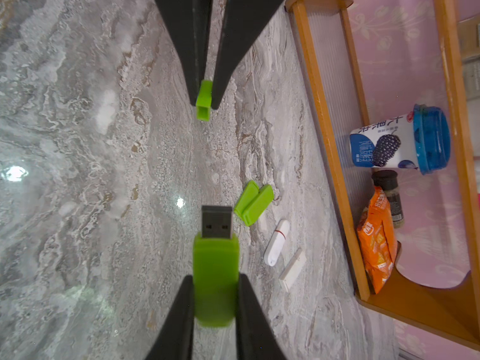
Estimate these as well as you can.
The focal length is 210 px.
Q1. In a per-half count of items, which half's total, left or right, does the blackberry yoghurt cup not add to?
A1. Left

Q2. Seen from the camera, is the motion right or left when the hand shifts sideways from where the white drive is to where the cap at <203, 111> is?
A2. Left

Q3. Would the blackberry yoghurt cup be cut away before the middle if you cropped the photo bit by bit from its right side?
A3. Yes

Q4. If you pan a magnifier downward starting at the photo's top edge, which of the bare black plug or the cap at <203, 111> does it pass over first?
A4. The cap

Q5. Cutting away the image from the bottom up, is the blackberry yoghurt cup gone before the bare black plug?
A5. No

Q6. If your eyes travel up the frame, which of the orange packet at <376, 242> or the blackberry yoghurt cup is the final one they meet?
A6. The blackberry yoghurt cup

